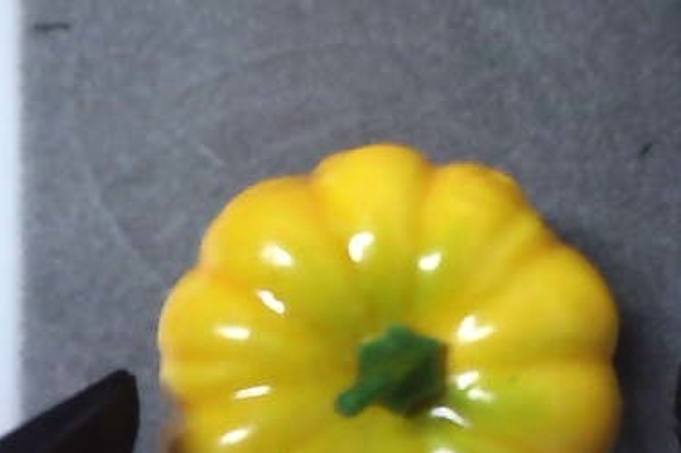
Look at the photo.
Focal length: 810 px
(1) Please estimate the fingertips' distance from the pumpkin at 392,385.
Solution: 7 millimeters
